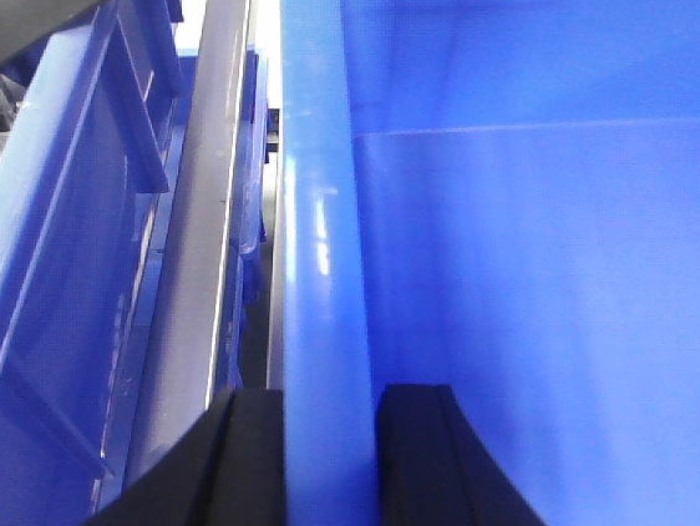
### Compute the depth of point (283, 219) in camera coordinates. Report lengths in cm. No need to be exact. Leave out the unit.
12

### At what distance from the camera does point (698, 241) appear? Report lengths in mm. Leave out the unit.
309

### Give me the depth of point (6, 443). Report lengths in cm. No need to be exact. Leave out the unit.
18

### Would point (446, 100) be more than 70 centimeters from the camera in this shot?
no

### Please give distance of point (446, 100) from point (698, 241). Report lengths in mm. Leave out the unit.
140

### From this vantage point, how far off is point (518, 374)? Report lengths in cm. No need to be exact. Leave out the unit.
27

